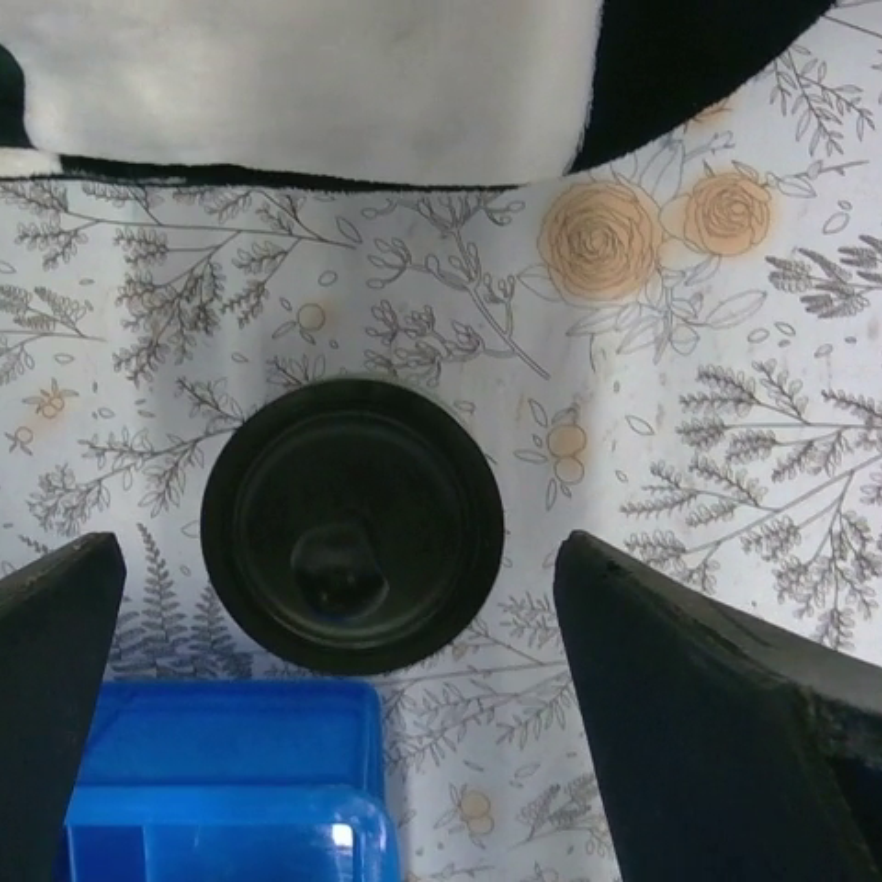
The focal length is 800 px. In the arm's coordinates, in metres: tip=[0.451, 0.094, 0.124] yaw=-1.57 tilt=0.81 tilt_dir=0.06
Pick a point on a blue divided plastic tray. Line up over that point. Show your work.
Blue divided plastic tray: at (230, 781)
Going straight down, the gripper lands at: (337, 540)
Gap right in the picture ≈ -0.030 m
Gap up in the picture ≈ -0.067 m
Picture right, in the arm's axes = (cos(yaw), sin(yaw)) = (cos(-1.57), sin(-1.57)) = (0.001, -1.000)
Picture up, in the arm's axes = (-sin(yaw), cos(yaw)) = (1.000, 0.001)
Move = gap right · picture right + gap up · picture up = -0.030 · (0.001, -1.000) + (-0.067) · (1.000, 0.001) = (-0.067, 0.030) m
Target = tip + move = (0.451, 0.094) + (-0.067, 0.030) = (0.384, 0.124) m
Distance to move = √((-0.067)² + 0.030²) = 0.073 m
Lined up to begin with (within 0.02 m)? 0.073 ≥ 0.02, so no
